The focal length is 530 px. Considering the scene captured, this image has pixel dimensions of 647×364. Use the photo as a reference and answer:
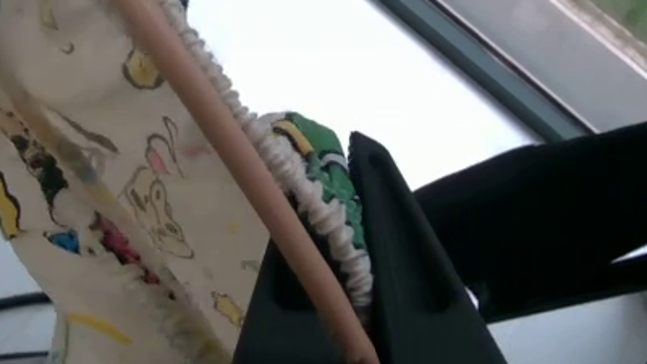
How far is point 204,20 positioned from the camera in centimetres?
109.6

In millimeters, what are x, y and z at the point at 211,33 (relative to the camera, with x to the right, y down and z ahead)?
(-239, -317, 1088)

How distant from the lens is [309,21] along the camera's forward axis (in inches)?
45.16

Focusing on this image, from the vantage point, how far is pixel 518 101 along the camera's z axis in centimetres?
115.3

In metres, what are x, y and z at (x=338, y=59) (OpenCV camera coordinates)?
(0.032, -0.268, 1.131)

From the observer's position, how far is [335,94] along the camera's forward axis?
3.618 feet

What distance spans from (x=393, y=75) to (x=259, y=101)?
30.3cm

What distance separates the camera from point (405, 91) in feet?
3.738

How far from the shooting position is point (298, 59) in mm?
1110

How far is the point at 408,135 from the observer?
1.108 meters

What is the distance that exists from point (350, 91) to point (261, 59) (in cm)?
20.0

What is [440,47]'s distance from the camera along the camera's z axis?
1184 mm

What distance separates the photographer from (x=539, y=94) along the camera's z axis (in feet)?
3.831

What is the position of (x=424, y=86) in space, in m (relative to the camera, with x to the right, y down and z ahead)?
(0.220, -0.210, 1.154)

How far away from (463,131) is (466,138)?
16 millimetres
